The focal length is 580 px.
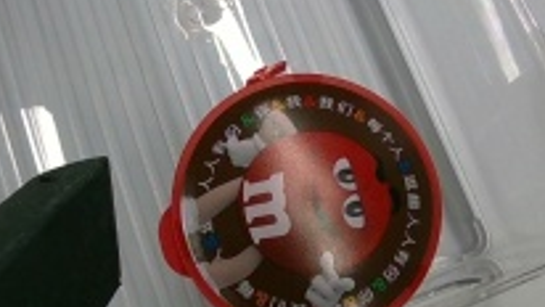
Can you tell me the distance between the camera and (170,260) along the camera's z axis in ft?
0.445

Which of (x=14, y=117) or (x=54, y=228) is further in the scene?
(x=14, y=117)

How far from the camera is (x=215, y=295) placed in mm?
129

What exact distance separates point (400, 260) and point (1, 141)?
0.152 metres

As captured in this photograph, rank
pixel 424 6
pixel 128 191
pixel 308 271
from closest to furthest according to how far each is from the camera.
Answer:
pixel 308 271
pixel 128 191
pixel 424 6

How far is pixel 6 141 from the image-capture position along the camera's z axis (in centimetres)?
21.1

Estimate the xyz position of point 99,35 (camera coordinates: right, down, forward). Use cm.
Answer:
(-6.6, -4.5, 22.3)

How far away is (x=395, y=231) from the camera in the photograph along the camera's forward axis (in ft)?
0.436

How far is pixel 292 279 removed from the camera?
129 millimetres

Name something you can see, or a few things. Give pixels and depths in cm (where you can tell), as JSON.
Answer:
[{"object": "red candy can", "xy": [310, 202], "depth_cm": 13.2}, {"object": "clear plastic tray", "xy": [525, 149]}]

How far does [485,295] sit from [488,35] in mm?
106

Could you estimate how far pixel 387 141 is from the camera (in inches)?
5.46

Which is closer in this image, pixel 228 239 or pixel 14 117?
pixel 228 239

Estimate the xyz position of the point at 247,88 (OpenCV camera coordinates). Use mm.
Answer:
(-6, -16, 142)

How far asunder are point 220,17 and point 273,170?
0.112 m

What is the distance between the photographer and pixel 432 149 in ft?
0.723

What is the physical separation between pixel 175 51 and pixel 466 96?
0.117 m

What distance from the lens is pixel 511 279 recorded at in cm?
21.2
